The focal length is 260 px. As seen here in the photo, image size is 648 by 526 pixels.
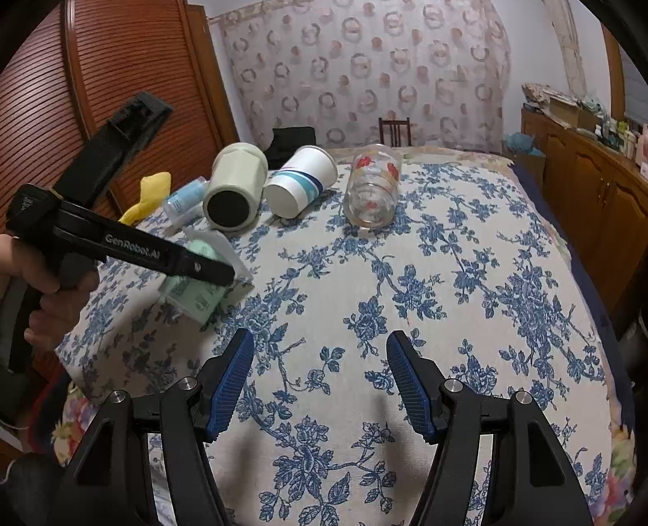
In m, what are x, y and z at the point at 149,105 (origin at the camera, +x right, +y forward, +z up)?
(-0.108, 0.110, 0.099)

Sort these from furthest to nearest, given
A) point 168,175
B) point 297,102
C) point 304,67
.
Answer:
point 297,102
point 304,67
point 168,175

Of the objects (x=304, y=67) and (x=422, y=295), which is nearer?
(x=422, y=295)

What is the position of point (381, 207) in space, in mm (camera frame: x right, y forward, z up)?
(55, 237, 53)

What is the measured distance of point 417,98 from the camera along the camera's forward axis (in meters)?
1.560

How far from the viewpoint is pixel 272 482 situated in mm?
100

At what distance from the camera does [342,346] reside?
0.165 metres

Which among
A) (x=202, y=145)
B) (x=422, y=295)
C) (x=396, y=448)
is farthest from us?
(x=202, y=145)

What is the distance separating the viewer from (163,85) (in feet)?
2.582

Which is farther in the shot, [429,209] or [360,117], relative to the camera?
[360,117]

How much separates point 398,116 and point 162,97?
1.627m

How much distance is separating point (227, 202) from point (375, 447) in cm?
28.1

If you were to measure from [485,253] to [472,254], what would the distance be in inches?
0.55

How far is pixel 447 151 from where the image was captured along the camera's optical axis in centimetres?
115.2

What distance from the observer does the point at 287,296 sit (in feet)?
0.691

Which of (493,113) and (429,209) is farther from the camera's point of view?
(493,113)

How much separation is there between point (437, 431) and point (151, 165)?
1.179 m

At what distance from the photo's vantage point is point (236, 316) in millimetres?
202

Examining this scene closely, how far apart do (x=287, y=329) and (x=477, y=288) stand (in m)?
0.151

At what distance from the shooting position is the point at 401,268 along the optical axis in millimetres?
211

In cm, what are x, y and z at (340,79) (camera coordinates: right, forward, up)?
(13.6, 161.3, 141.2)

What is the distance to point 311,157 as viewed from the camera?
0.302 metres

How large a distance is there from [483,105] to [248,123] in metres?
1.996
